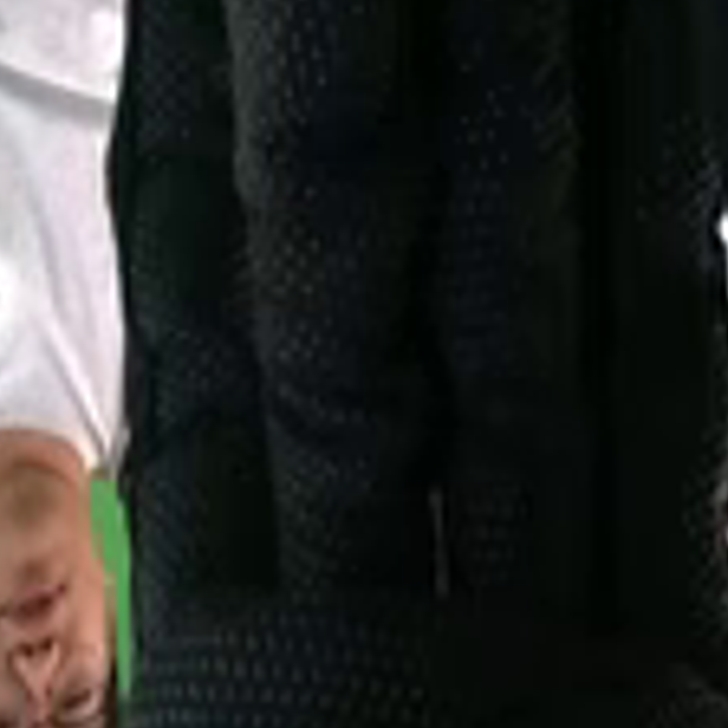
Query: What depth would a depth sensor at the camera report for point (48, 575)? No need to be exact. Spell it out.
Result: Twenty-nine inches.
Query: Compute the depth of point (16, 191) in camera coordinates. No need to be exact. Spell it out.
Result: Twenty-seven inches.
Query: Work out how far point (48, 672) is from the camera's viewpoint. No need to be exact. Spell it out.
Result: Thirty inches.
Query: Distance of point (16, 191) relative to point (48, 575)? No need to be exact. Spell it out.
Result: Eight inches.
Query: Where along the depth axis is point (3, 490), counting from the camera? No need to be exact. Spell it out.
Result: Twenty-nine inches.
Query: Checking: how far is point (35, 321) from my camera right now? No need to be exact. Spell it out.
Result: Twenty-nine inches.
